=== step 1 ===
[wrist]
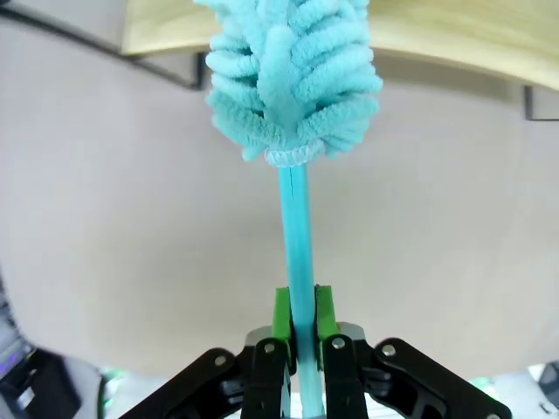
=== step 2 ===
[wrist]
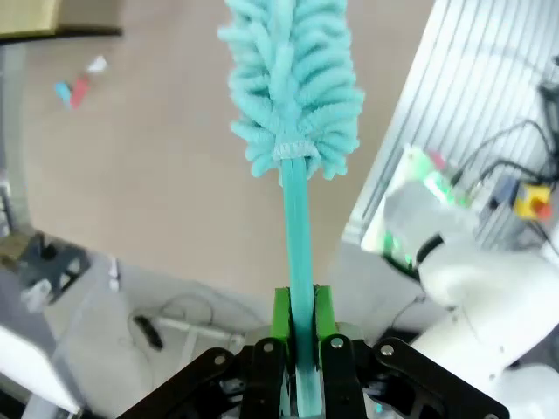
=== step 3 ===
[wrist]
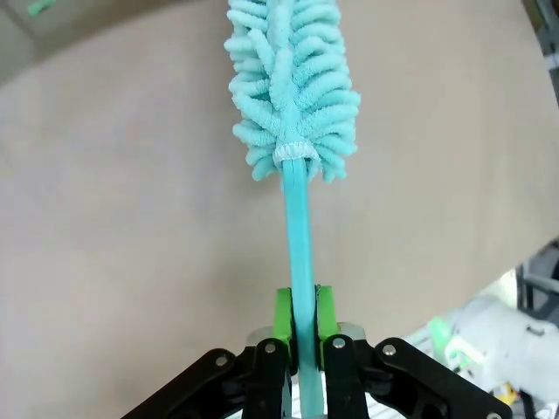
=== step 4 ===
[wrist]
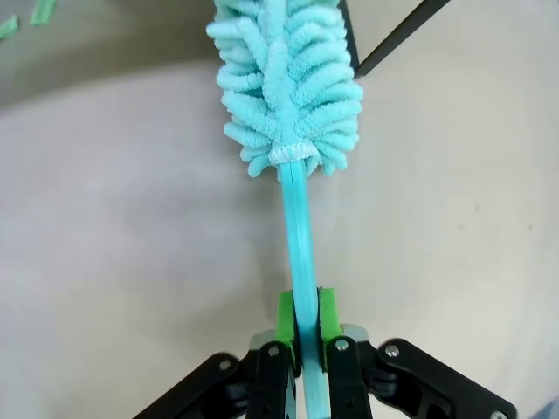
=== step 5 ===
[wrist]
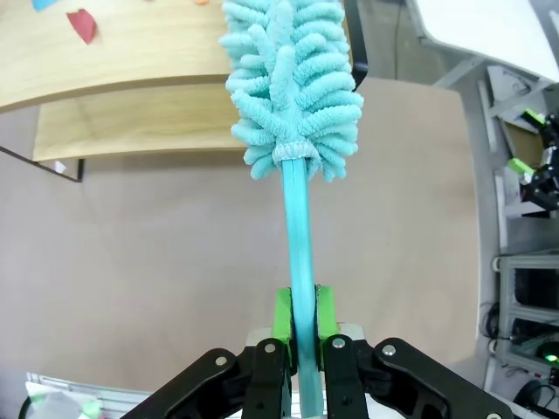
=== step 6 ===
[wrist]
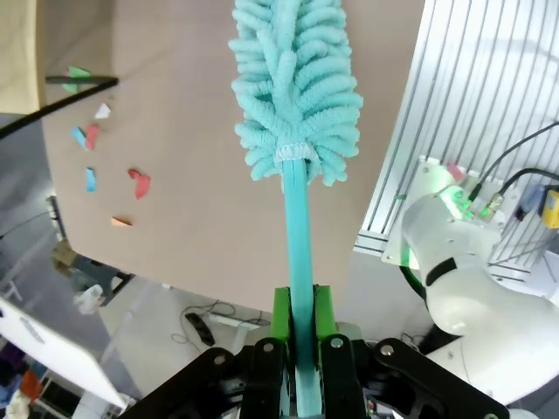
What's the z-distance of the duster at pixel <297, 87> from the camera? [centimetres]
12.3

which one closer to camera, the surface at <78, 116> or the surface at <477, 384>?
surface at <477, 384>

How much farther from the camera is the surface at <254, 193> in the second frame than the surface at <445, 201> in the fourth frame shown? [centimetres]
24.7

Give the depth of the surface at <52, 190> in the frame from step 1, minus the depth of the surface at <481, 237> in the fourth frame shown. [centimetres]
11.4

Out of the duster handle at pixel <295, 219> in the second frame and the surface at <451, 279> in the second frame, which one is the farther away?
surface at <451, 279> in the second frame

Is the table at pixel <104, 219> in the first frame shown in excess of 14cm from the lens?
yes

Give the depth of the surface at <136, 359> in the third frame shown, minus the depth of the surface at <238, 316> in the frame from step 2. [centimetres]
-158.7

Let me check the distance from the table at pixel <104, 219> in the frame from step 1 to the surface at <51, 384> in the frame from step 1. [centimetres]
182.0

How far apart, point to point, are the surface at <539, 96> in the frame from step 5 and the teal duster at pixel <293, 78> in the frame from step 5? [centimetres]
253.8

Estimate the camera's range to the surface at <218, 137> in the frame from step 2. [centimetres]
42.6

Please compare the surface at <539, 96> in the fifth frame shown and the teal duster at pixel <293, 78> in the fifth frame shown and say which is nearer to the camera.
teal duster at pixel <293, 78> in the fifth frame shown

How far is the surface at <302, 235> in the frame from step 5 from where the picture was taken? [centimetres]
12.4

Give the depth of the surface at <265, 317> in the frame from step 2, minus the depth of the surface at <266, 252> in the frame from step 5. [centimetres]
131.0

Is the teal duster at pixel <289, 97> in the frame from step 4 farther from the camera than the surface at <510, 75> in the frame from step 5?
no

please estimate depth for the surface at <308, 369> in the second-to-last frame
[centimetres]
12.4

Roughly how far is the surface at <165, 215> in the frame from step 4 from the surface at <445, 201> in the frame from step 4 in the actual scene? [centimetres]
20.0

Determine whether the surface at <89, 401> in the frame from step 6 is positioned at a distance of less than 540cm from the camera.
yes

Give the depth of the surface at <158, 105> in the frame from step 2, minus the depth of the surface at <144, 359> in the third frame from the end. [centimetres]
21.7

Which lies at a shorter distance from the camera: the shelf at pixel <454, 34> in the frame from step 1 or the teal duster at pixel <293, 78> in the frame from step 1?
teal duster

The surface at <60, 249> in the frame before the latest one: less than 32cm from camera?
no

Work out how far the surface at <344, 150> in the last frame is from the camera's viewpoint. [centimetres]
13.4

